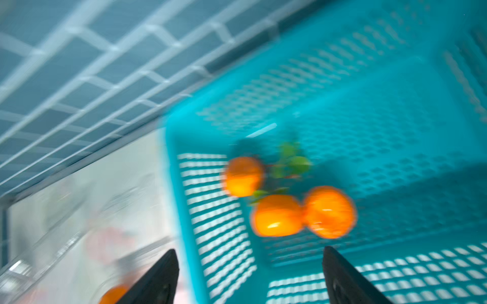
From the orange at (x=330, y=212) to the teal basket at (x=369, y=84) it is 167mm.
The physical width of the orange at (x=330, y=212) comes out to 56mm.
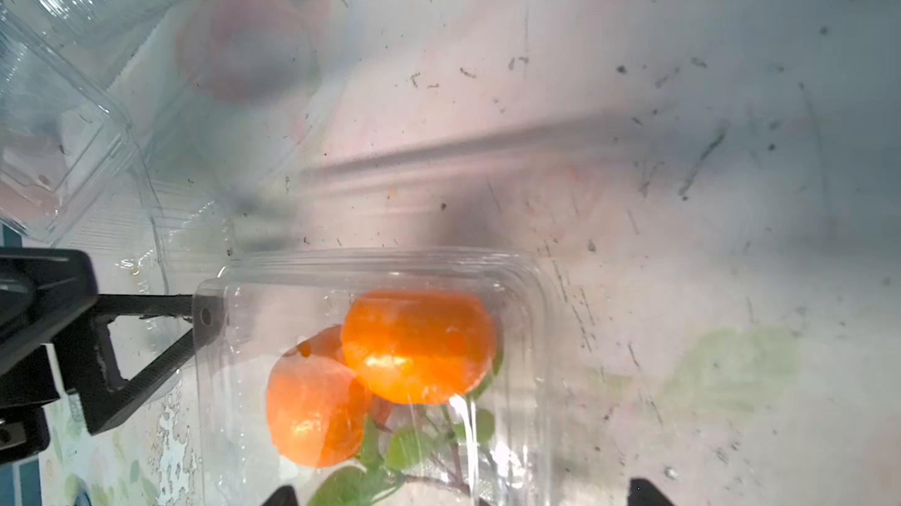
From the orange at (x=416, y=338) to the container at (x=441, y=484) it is 97mm.
